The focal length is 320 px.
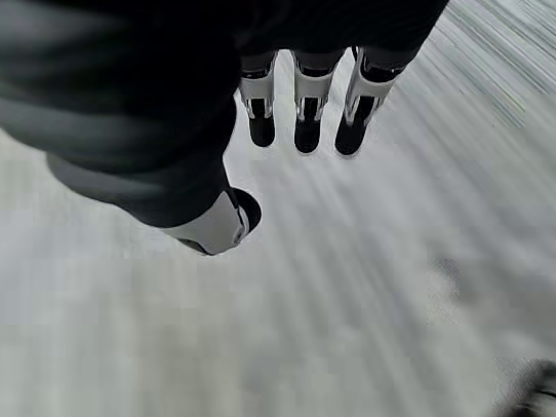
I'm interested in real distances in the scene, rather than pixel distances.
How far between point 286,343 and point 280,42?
2.352ft

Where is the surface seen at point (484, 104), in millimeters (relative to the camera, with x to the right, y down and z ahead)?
(428, -215, 688)

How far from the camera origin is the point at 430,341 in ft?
1.992

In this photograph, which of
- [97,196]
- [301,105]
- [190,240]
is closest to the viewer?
[97,196]

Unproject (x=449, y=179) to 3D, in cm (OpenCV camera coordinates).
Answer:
(34.8, -5.9, 66.6)

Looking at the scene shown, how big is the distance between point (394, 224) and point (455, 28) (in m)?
0.479

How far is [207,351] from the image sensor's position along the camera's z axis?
2.539 ft

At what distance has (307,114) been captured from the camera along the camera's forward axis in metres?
0.159

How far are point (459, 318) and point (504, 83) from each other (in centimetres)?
48.9

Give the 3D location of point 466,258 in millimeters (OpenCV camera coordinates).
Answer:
(358, 95, 617)

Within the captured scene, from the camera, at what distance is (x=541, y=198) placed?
0.599 meters

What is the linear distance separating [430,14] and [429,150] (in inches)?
27.06

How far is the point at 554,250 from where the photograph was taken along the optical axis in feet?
1.873

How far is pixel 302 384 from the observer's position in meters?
0.675

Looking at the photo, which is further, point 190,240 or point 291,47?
point 190,240

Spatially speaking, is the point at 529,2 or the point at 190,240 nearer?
the point at 190,240

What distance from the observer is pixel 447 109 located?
0.711 metres

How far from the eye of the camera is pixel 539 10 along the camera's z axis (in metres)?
0.709

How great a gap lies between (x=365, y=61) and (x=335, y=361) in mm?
672

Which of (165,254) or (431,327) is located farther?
(165,254)

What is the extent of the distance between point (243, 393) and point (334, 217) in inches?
17.67

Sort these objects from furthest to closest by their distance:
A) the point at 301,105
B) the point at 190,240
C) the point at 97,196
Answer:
the point at 301,105 → the point at 190,240 → the point at 97,196

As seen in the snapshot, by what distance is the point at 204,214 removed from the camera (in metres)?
0.091
